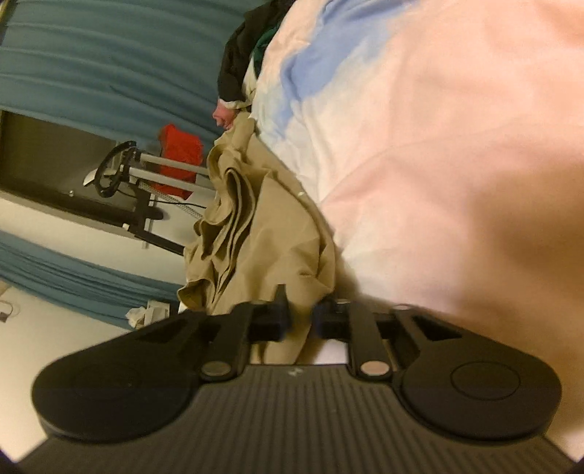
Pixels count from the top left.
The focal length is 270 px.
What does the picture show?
A tilted view past a black gripper shows a crumpled tan cloth at the edge of a pale pink and blue sheet, with a metal-framed object and something red behind it.
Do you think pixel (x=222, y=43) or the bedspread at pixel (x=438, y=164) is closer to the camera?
bedspread at pixel (x=438, y=164)
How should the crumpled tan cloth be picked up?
Pinch a raised fold of the cloth between the gripper's fingers and lift gently.
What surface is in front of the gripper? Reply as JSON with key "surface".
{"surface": "soft fabric-covered surface, like a bed"}
